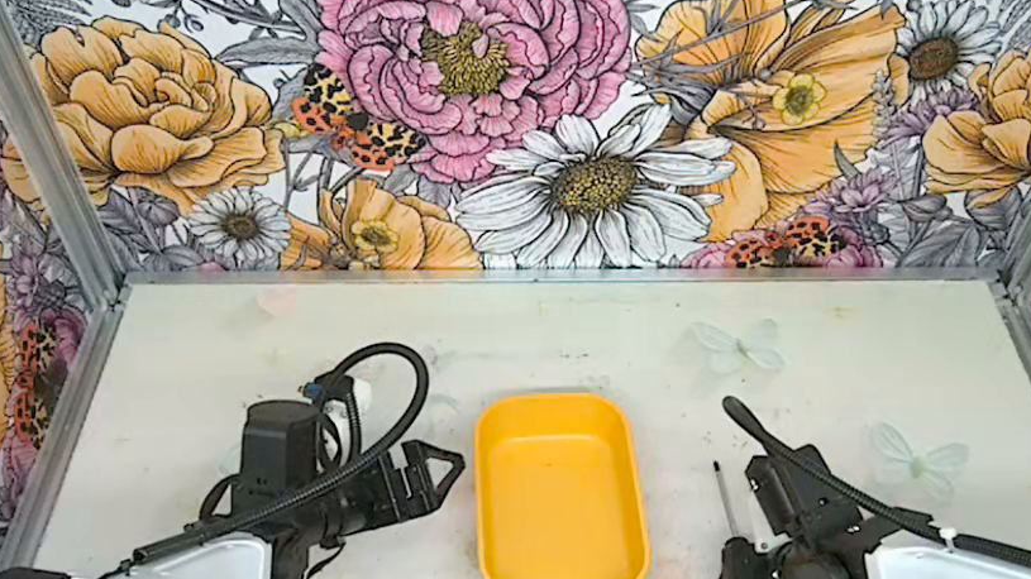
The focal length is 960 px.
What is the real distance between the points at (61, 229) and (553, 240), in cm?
60.7
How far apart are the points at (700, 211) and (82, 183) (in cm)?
75.7
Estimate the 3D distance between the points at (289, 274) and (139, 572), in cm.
78.5
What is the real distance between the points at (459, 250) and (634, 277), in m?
0.235
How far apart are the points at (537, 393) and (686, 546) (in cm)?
25.4
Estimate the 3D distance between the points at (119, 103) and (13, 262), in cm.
21.3
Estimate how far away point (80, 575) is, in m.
0.525
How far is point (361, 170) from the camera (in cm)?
115.2
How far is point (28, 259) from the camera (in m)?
1.102
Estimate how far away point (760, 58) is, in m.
1.047
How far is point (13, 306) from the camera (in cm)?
106.8
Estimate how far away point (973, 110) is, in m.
1.096
